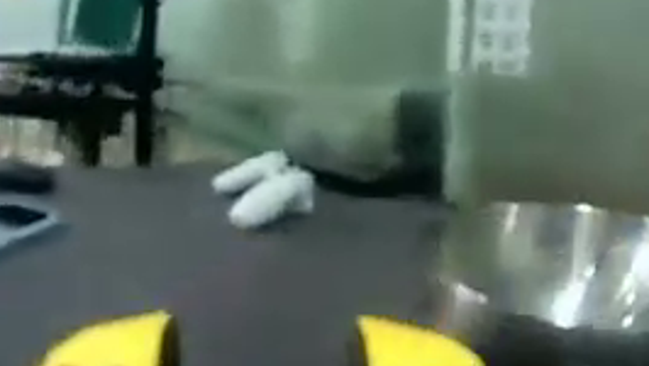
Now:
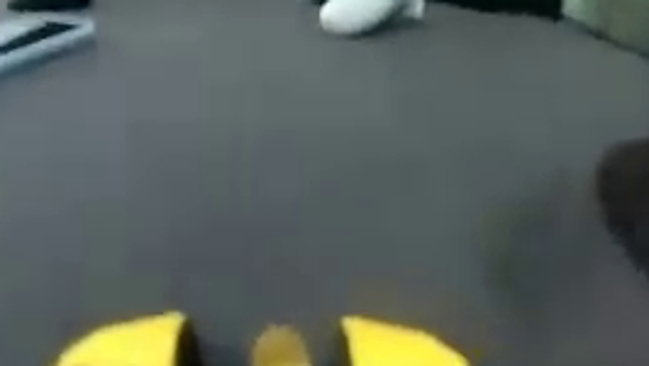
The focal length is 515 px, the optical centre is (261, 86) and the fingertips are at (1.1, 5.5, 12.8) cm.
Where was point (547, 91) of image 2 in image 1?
[395, 269]
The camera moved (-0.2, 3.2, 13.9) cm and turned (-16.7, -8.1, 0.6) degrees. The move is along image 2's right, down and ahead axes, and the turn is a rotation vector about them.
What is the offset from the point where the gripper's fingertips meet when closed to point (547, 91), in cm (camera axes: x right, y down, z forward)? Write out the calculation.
Match in image 1: (395, 269)
Lens distortion: too large to triangulate
Depth: about 30.9 cm
Right of the camera: about 19.3 cm
Down from the camera: about 0.4 cm
Offset = (right, down, depth) - fingertips = (19.3, 0.4, 30.9) - (1.1, 5.5, 12.8) = (18.2, -5.1, 18.1) cm
Between the fingers? no
